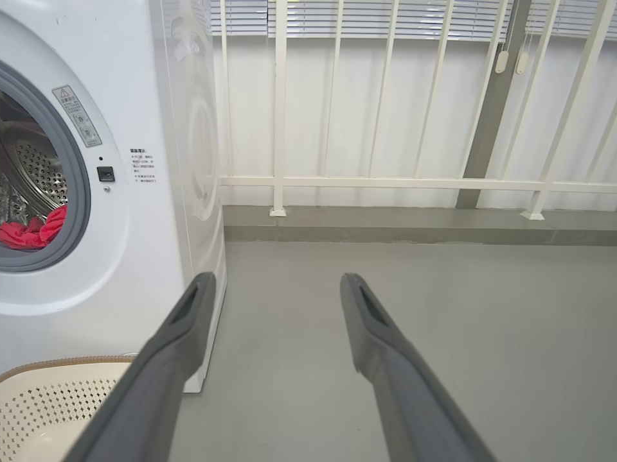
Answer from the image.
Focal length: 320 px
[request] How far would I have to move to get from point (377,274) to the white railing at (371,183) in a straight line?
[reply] 42.2 centimeters
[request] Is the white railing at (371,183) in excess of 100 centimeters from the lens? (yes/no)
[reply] yes
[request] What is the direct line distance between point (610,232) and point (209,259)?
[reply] 151.6 centimeters
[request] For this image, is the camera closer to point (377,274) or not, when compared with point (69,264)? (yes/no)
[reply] no
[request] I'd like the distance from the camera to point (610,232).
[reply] 131.8 centimeters
